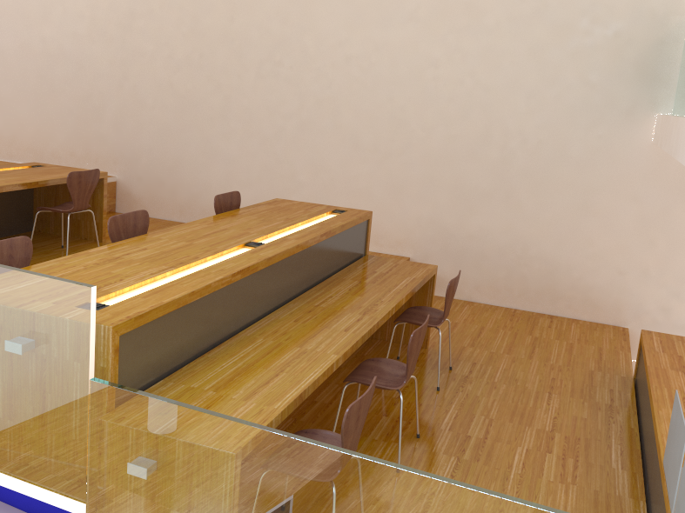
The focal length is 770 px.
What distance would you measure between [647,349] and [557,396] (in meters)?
0.62

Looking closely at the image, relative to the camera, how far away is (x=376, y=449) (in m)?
3.94

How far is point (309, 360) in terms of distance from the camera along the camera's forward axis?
338 cm

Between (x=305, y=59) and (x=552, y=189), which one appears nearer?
(x=552, y=189)

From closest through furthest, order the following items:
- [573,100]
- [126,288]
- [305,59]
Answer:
[126,288]
[573,100]
[305,59]

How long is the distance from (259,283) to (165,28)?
447 centimetres

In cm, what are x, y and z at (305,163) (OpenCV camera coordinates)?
(-35, -88, 720)

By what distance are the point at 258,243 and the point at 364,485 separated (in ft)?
7.04

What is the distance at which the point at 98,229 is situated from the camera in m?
6.52

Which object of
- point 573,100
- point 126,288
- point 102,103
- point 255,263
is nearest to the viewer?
point 126,288

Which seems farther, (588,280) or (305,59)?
(305,59)

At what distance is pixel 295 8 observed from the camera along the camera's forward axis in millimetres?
6957

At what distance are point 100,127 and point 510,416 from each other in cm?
531

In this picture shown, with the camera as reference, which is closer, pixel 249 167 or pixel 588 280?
pixel 588 280

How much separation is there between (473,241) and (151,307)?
4381 millimetres

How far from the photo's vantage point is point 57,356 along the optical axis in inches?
102

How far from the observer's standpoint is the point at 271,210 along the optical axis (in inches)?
206

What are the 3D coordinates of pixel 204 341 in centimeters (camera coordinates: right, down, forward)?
(-60, 37, 335)

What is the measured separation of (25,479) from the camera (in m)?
2.75

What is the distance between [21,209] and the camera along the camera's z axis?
6.56m

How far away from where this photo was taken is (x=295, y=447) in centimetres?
228

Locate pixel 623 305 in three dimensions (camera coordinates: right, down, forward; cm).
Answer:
(234, 41, 653)

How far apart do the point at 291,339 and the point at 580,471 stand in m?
1.61
